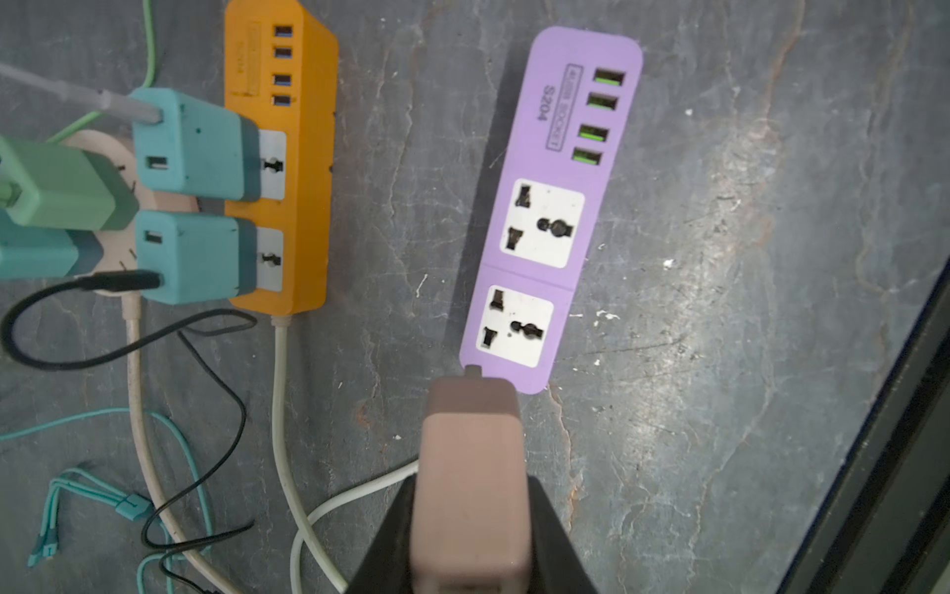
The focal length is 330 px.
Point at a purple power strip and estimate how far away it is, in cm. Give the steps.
Location: (582, 77)
Edge pixels: (497, 193), (595, 220)
Span in the image = √((595 - 497)² + (220 - 193)²) = 102 px
Physical span ≈ 4.8 cm
Distance from the camera = focal length · physical span / span in the image = 330 · 4.8 / 102 = 15.5 cm
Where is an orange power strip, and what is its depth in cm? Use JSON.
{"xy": [282, 50], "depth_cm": 17.7}
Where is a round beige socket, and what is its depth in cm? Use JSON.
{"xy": [94, 141], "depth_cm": 21.0}
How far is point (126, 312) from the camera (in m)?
0.243
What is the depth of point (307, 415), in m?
0.243
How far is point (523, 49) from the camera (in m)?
0.177
